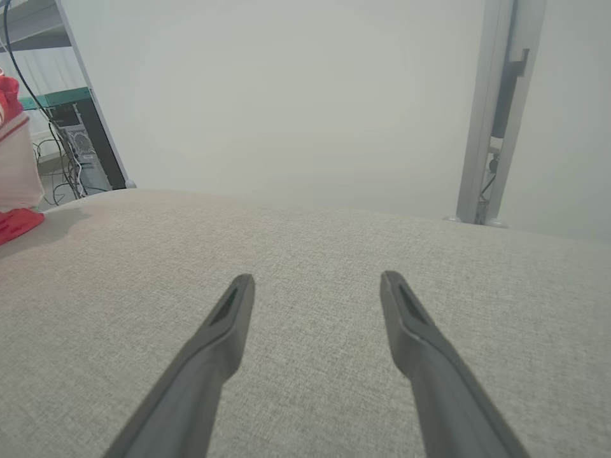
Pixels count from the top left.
Taking the spot at (254, 207) as the closer one, how much farther is the spot at (493, 123)?
[A] 24.2cm
[B] 11.6cm
B
Estimate depth: the spot at (183, 40).
[A] 122.6cm
[B] 39.2cm
[C] 69.3cm
C
the spot at (491, 294) or the spot at (167, 234) nearer to camera
[A] the spot at (167, 234)
[B] the spot at (491, 294)
B
How far does the camera sit from the spot at (104, 401)?
[A] 15.2cm
[B] 27.5cm
A
